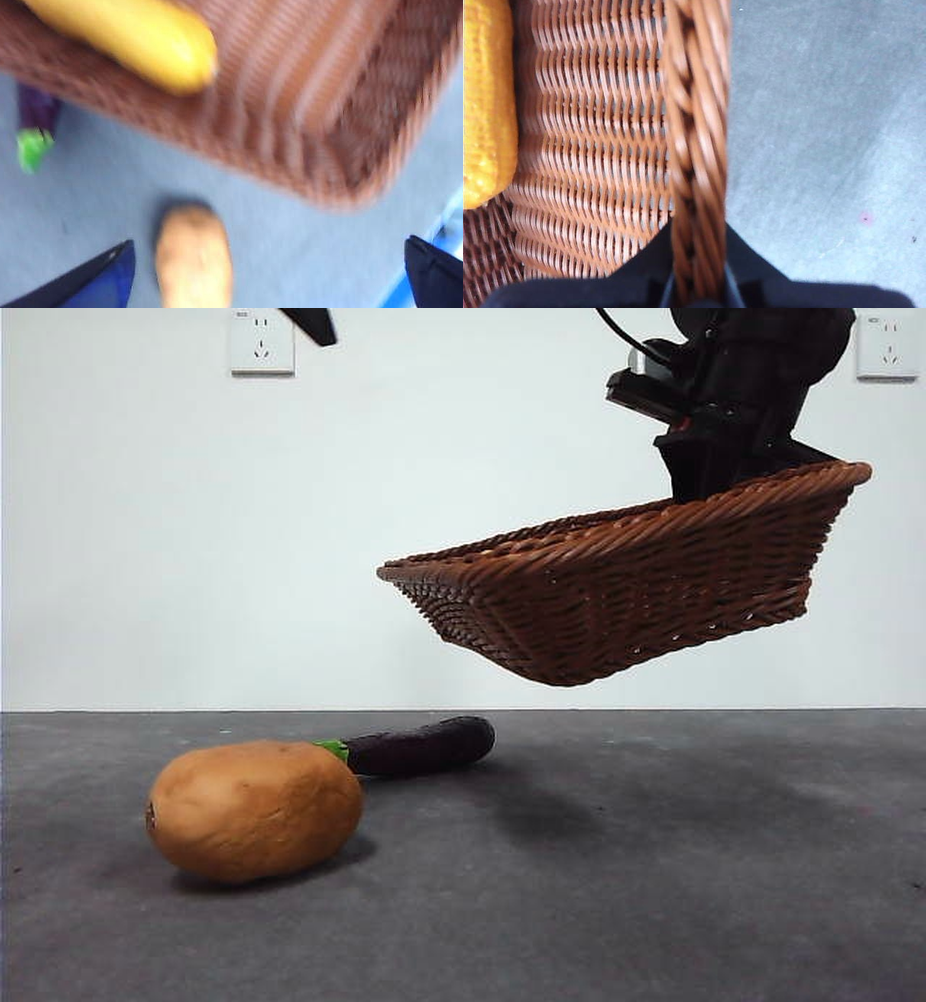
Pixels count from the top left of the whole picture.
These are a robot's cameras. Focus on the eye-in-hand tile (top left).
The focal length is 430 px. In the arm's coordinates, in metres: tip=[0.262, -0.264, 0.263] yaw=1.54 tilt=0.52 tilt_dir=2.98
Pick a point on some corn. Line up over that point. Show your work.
Corn: pixel (102, 13)
Going straight down, the gripper lands at: (250, 240)
Offset right in the picture: about -0.094 m
Offset up in the picture: about 0.141 m
Picture right, in the arm's axes = (cos(yaw), sin(yaw)) = (cos(1.54), sin(1.54)) = (0.031, 1.000)
Picture up, in the arm's axes = (-sin(yaw), cos(yaw)) = (-1.000, 0.031)
Move = offset right * picture right + offset up * picture up = -0.094 * (0.031, 1.000) + 0.141 * (-1.000, 0.031) = (-0.144, -0.090) m
Target = tip + move = (0.262, -0.264) + (-0.144, -0.090) = (0.118, -0.354) m
Length of the move = sqrt((-0.144)^2 + (-0.090)^2) = 0.170 m
Lined up before the move (within 0.02 m)? 0.170 >= 0.02, so no
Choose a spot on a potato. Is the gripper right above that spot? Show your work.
Potato: pixel (193, 266)
Going straight down, the gripper lands at: (250, 240)
Offset right in the picture: about -0.042 m
Offset up in the picture: about -0.017 m
Picture right, in the arm's axes = (cos(yaw), sin(yaw)) = (cos(1.54), sin(1.54)) = (0.031, 1.000)
Picture up, in the arm's axes = (-sin(yaw), cos(yaw)) = (-1.000, 0.031)
Move = offset right * picture right + offset up * picture up = -0.042 * (0.031, 1.000) + (-0.017) * (-1.000, 0.031) = (0.016, -0.043) m
Target = tip + move = (0.262, -0.264) + (0.016, -0.043) = (0.278, -0.307) m
Length of the move = sqrt(0.016^2 + (-0.043)^2) = 0.046 m
Lined up (within 0.02 m)? 0.046 >= 0.02, so no
